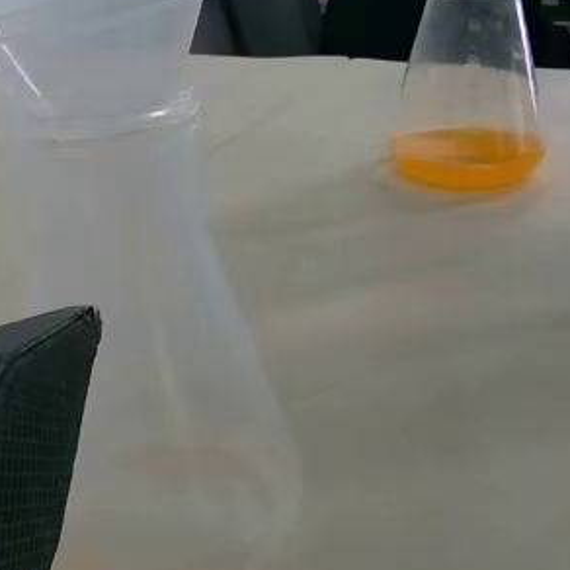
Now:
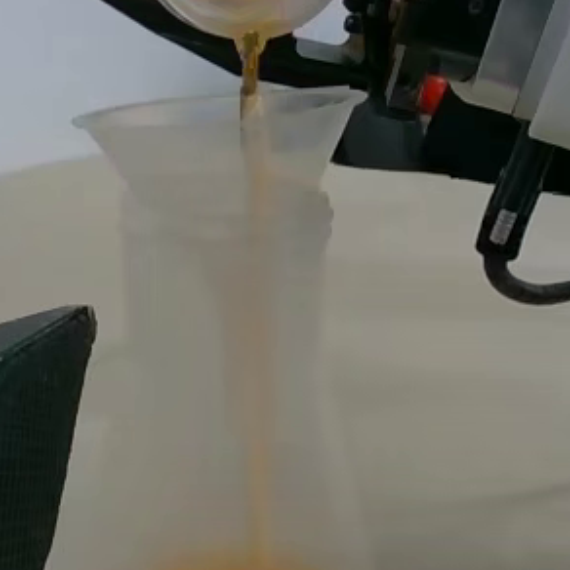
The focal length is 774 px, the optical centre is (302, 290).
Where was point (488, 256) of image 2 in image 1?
moved
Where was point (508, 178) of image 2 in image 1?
moved
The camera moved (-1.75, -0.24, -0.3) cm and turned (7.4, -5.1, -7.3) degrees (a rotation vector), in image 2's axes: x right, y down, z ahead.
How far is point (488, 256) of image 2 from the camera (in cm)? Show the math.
In image 1: it moved, so can't triangulate
Estimated depth ≈ 21.2 cm
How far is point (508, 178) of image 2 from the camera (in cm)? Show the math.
In image 1: it moved, so can't triangulate
Estimated depth ≈ 19.7 cm
